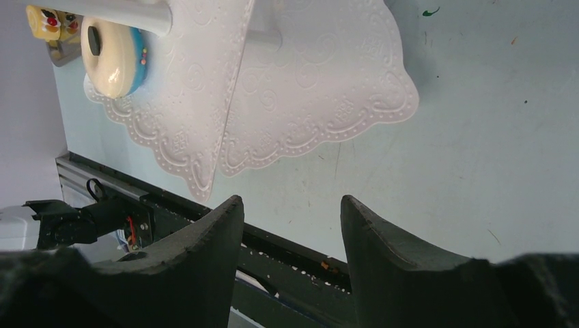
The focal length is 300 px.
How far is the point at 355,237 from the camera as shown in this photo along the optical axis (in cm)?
11.2

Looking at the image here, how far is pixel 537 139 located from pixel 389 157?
0.358 feet

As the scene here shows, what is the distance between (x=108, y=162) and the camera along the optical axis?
0.583m

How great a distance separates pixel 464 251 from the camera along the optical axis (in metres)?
0.258

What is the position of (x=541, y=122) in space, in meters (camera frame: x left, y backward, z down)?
(-0.180, -0.210, -0.030)

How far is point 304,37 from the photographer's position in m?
0.292

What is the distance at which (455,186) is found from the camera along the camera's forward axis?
0.251 metres

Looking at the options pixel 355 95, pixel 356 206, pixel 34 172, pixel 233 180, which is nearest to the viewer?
pixel 356 206

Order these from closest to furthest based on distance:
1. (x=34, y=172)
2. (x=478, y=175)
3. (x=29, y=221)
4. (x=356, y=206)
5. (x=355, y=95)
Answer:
(x=356, y=206), (x=478, y=175), (x=355, y=95), (x=29, y=221), (x=34, y=172)

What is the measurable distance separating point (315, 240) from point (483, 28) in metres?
0.257

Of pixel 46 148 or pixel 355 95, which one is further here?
pixel 46 148

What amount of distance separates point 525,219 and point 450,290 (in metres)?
0.240

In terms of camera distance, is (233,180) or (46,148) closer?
(233,180)

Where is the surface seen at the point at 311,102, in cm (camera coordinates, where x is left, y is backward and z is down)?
(-2.0, -30.3, -6.4)

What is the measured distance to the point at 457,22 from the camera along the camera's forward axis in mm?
224

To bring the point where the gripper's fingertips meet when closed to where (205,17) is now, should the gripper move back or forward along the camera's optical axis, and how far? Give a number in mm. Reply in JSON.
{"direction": "forward", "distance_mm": 35}

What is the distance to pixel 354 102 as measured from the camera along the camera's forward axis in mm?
275

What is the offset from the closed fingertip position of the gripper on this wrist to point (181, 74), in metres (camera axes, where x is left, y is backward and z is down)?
(0.078, -0.060, -0.082)

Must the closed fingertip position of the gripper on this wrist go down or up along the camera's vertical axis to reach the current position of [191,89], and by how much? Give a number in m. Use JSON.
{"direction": "up", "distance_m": 0.071}

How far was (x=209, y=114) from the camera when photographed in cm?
19.6

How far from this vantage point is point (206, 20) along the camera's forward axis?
18.4 centimetres

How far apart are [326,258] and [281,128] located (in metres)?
0.162

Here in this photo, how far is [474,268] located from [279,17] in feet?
1.020

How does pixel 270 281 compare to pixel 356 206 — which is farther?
pixel 270 281

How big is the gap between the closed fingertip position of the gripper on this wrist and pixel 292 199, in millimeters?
203

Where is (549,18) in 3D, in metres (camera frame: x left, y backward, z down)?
(-0.173, -0.196, -0.098)

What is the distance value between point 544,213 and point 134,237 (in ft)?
1.990
